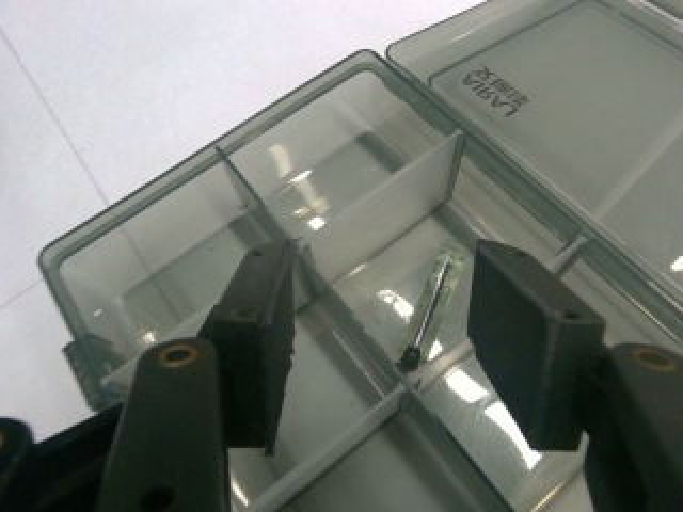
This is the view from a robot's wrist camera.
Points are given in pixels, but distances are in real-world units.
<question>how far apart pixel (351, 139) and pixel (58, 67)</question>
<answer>15.8cm</answer>
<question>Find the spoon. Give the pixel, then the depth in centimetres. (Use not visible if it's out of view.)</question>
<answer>not visible</answer>
